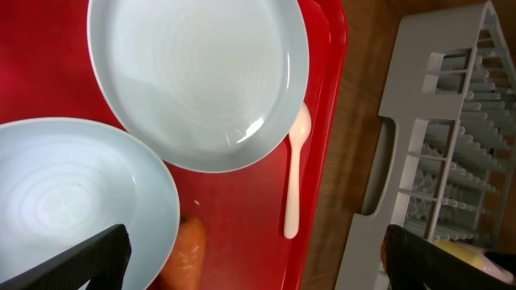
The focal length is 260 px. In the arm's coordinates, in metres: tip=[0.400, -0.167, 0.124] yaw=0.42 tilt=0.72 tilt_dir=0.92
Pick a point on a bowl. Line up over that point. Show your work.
Bowl: pixel (86, 181)
Where the gripper would land: (174, 185)
Error right in the picture ≈ -0.042 m
Error up in the picture ≈ -0.002 m
Picture right, in the arm's axes = (cos(yaw), sin(yaw)) = (cos(0.42), sin(0.42)) = (0.913, 0.408)
Picture up, in the arm's axes = (-sin(yaw), cos(yaw)) = (-0.408, 0.913)
Move = error right * picture right + error up * picture up = -0.042 * (0.913, 0.408) + (-0.002) * (-0.408, 0.913) = (-0.038, -0.019) m
Target = tip + move = (0.400, -0.167) + (-0.038, -0.019) = (0.362, -0.186) m
Distance to move = sqrt((-0.038)^2 + (-0.019)^2) = 0.042 m
Lined up already (within 0.02 m)? 0.042 >= 0.02, so no
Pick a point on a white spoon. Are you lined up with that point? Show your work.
White spoon: pixel (300, 130)
Where the gripper would land: (174, 185)
Error right in the picture ≈ 0.154 m
Error up in the picture ≈ 0.026 m
Picture right, in the arm's axes = (cos(yaw), sin(yaw)) = (cos(0.42), sin(0.42)) = (0.913, 0.408)
Picture up, in the arm's axes = (-sin(yaw), cos(yaw)) = (-0.408, 0.913)
Move = error right * picture right + error up * picture up = 0.154 * (0.913, 0.408) + 0.026 * (-0.408, 0.913) = (0.130, 0.087) m
Target = tip + move = (0.400, -0.167) + (0.130, 0.087) = (0.530, -0.080) m
Distance to move = sqrt(0.130^2 + 0.087^2) = 0.156 m
Lined up (within 0.02 m)? 0.156 >= 0.02, so no
